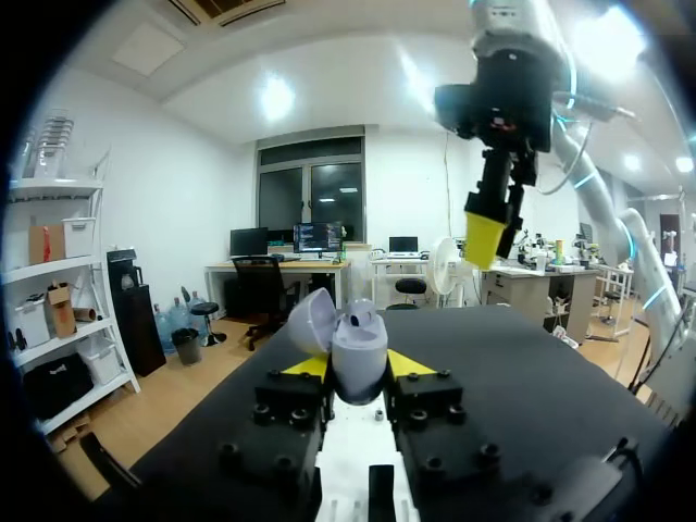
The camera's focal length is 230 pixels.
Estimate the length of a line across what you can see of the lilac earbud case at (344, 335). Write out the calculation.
True span ~ 5.3 cm
Edge pixels: (308, 294), (381, 377)
Span in the image = sqrt((381 - 308)**2 + (377 - 294)**2) = 111 px
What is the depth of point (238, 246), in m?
2.577
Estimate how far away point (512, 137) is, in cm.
12.2
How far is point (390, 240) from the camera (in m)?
2.584
